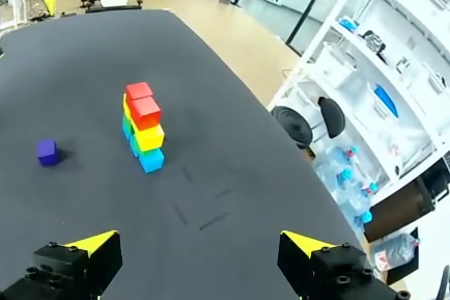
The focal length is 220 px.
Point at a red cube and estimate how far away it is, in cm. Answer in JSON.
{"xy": [144, 110], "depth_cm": 26.3}
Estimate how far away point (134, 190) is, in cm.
32.3
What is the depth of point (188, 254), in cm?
29.6
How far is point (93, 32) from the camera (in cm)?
51.9
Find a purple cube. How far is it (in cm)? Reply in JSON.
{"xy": [48, 150], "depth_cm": 27.2}
